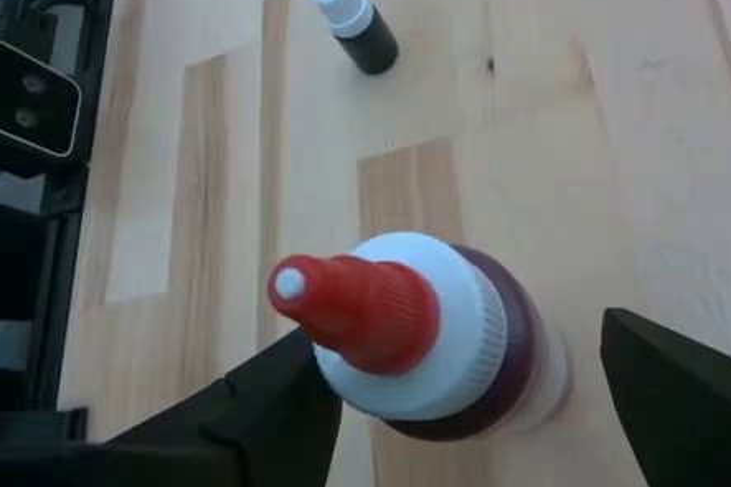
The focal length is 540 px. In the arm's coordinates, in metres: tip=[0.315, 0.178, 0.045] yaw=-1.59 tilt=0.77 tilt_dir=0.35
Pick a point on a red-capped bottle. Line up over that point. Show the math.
Red-capped bottle: at (421, 345)
Where the gripper would land: (476, 327)
Offset right in the image ~ -0.001 m
Offset up in the image ~ -0.007 m
Image right, in the arm's axes = (cos(yaw), sin(yaw)) = (cos(-1.59), sin(-1.59)) = (-0.019, -1.000)
Image up, in the arm's axes = (-sin(yaw), cos(yaw)) = (1.000, -0.019)
Move = offset right * image right + offset up * image up = -0.001 * (-0.019, -1.000) + (-0.007) * (1.000, -0.019) = (-0.007, 0.001) m
New position = tip + move = (0.315, 0.178) + (-0.007, 0.001) = (0.308, 0.179) m
Length of the move = sqrt((-0.007)**2 + 0.001**2) = 0.007 m
Lined up before the move (within 0.02 m)? 0.007 < 0.02, so yes
